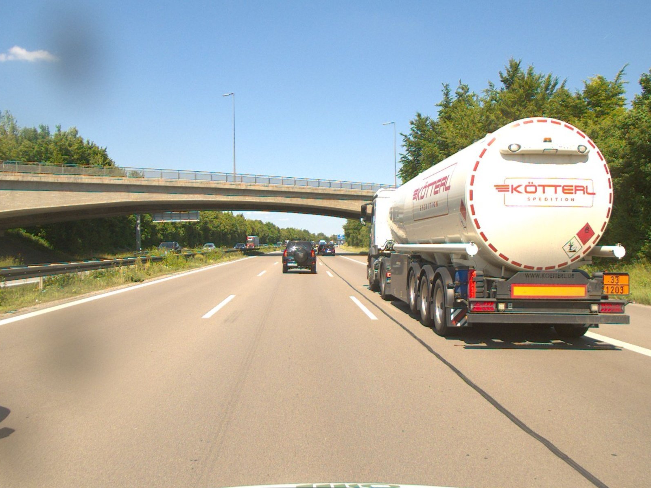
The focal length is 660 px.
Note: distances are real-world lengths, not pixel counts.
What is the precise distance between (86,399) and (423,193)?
8.56 metres

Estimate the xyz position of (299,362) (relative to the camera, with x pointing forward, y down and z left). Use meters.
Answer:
(8.67, 1.49, 0.35)

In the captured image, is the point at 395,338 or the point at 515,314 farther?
the point at 395,338

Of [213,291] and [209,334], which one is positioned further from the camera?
[213,291]

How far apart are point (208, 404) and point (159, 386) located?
1.16 m

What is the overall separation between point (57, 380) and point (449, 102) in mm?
57764

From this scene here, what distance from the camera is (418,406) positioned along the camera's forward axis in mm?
6313

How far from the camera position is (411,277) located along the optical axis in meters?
14.3

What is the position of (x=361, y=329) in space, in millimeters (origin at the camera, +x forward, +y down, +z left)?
(12107, 1501, -651)

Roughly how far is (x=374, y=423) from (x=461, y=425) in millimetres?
750

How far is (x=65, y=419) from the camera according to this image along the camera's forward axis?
5721 mm

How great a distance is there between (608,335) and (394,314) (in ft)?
17.8

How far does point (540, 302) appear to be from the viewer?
348 inches

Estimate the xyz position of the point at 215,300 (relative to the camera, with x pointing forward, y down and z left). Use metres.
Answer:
(17.58, 1.45, 2.97)

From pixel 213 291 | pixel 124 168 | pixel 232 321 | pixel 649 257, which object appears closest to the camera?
pixel 232 321

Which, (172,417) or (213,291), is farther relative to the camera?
(213,291)

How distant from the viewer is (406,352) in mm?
9589

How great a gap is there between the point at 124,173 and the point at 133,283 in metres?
44.8

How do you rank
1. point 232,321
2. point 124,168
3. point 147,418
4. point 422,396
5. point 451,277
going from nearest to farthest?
point 147,418, point 422,396, point 451,277, point 232,321, point 124,168

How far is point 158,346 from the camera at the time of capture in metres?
9.82

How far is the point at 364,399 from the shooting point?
660cm

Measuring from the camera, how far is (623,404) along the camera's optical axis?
6544 millimetres

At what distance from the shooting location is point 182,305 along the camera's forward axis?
1630 centimetres
